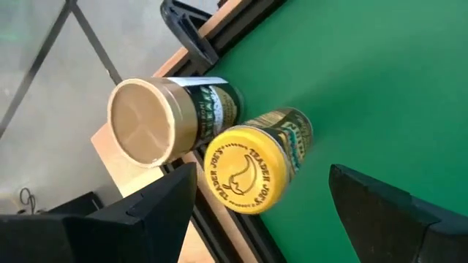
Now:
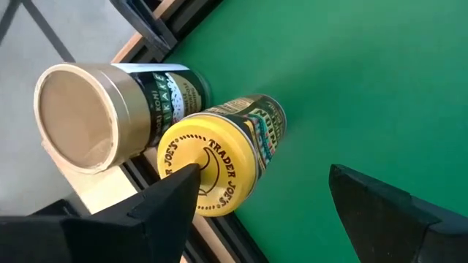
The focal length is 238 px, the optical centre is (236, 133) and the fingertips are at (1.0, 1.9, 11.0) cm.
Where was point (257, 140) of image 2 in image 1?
[289, 150]
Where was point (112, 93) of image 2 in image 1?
[172, 103]
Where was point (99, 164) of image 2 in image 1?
[155, 160]
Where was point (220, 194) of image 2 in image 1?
[255, 195]
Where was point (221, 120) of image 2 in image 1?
[259, 132]
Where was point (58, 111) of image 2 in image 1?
[129, 115]
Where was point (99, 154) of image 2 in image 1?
[155, 152]
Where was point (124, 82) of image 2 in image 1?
[180, 94]
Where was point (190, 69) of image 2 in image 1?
[228, 82]
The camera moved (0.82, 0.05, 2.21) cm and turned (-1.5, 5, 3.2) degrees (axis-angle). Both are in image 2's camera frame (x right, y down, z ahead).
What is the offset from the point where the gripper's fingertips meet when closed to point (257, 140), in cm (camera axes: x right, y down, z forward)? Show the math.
Same point in image 1: (289, 150)
Lens distortion: small
Without the rotation = (289, 150) rotated by (1.5, -5, -3.2) degrees = (268, 141)
Disparity in x = 268 - 257 = 11 px
Pixels from centre = 268 - 236 = 32 px
Depth = (focal length * move right - pixels from centre * move ahead) / disparity = (238 * 0.82 - 32 * 2.21) / 11 = (195.16 - 70.72) / 11 = 124.44 / 11 = 11.3 cm
Right of the camera = (x - centre x) * depth / focal length = (257 - 236) * 11.3 / 238 = 1.0 cm
Down from the camera = (y - centre y) * depth / focal length = (140 - 133) * 11.3 / 238 = 0.3 cm
Offset = (right, down, depth) - fingertips = (1.0, 0.3, 11.3) - (1.0, 1.9, 11.0) = (0.0, -1.6, 0.3) cm
Between the fingers? maybe
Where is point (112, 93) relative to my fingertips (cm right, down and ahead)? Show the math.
Same point in image 1: (172, 103)
Lens distortion: small
Without the rotation = (172, 103) rotated by (1.5, -5, -3.2) degrees = (147, 100)
Disparity in x = 147 - 112 = 35 px
Pixels from centre = 147 - 236 = -89 px
Depth = (focal length * move right - pixels from centre * move ahead) / disparity = (238 * 0.82 - (-89) * 2.21) / 35 = (195.16 - (-196.69)) / 35 = 391.85 / 35 = 11.2 cm
Right of the camera = (x - centre x) * depth / focal length = (112 - 236) * 11.2 / 238 = -5.8 cm
Down from the camera = (y - centre y) * depth / focal length = (93 - 133) * 11.2 / 238 = -1.9 cm
Offset = (right, down, depth) - fingertips = (-5.8, -1.9, 11.2) - (1.0, 1.9, 11.0) = (-6.8, -3.8, 0.2) cm
Between the fingers? no
